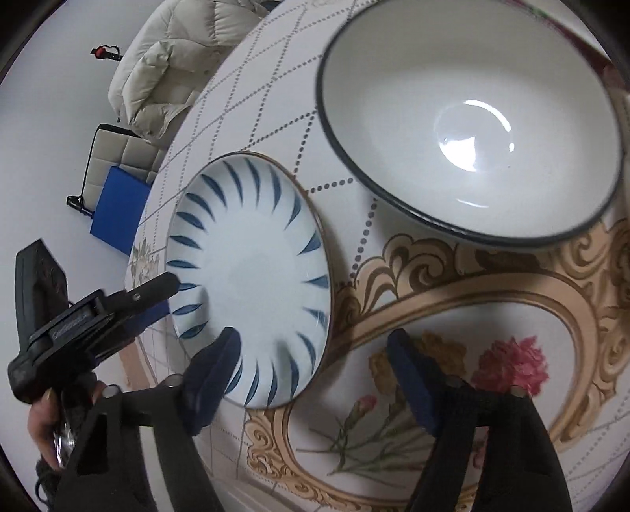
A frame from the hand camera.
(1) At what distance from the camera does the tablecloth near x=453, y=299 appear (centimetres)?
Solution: 9.9 cm.
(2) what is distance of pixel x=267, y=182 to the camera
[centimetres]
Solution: 15.2 cm.
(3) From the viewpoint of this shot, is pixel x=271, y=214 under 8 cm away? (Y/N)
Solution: N.
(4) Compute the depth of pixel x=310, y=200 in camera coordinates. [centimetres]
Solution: 13.8 cm.
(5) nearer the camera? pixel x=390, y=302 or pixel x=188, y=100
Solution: Pixel x=390, y=302.
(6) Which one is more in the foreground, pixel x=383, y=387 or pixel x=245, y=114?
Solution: Pixel x=383, y=387.
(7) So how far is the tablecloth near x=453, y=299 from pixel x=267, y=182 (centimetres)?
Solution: 13.1 cm.
